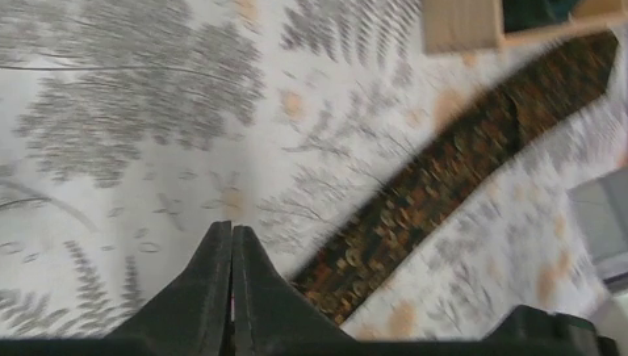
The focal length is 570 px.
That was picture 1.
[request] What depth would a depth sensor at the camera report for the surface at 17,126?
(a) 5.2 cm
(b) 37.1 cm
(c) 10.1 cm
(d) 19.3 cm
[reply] d
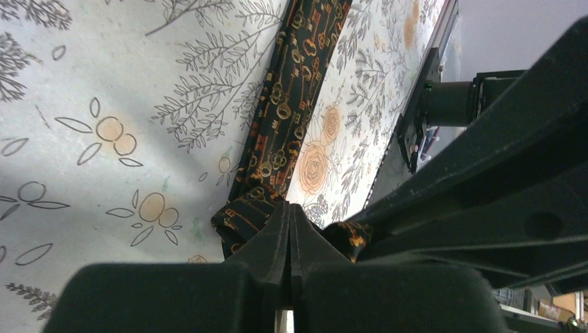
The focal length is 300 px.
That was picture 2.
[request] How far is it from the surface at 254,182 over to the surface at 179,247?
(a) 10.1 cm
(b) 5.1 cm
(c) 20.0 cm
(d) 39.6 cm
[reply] b
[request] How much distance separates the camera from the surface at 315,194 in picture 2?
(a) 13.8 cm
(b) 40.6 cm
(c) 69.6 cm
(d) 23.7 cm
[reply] d
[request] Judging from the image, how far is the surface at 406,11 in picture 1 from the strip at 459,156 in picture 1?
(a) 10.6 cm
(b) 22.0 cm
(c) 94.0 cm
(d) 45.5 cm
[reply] a
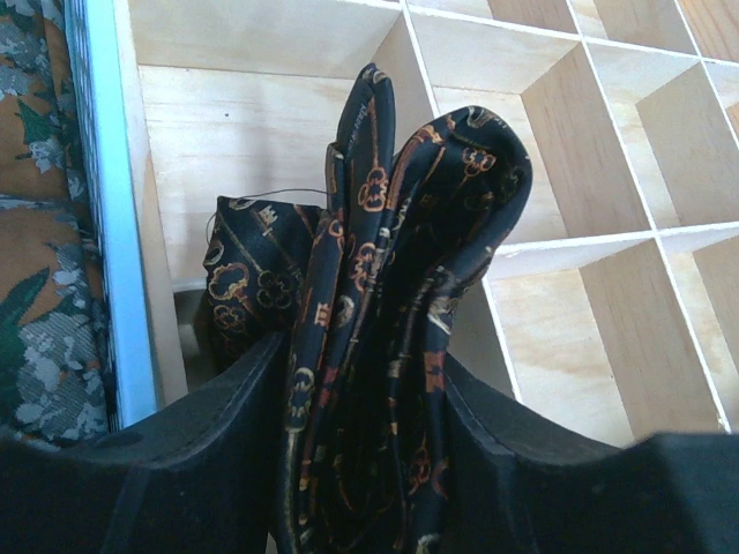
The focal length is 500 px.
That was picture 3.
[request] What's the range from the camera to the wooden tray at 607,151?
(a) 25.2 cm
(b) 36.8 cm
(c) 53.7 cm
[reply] a
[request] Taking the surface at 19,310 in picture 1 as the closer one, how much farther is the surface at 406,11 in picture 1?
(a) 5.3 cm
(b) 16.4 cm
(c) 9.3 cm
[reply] b
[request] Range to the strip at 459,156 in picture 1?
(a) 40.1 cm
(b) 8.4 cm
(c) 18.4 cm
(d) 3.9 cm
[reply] a
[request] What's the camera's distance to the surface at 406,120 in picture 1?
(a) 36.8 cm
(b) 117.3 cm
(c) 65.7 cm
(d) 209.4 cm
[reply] a
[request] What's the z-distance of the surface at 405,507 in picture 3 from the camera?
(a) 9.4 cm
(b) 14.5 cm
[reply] a
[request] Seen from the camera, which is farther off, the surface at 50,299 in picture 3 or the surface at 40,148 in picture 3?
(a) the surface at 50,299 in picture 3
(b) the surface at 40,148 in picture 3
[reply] b
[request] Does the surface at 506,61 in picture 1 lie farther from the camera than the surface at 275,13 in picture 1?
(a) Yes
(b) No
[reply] a
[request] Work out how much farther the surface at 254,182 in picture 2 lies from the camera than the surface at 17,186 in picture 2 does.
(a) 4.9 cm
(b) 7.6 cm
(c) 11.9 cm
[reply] b
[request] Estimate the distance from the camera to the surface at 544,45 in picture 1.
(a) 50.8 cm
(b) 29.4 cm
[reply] a
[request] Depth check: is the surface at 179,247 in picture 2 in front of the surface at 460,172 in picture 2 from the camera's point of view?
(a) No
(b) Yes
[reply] a
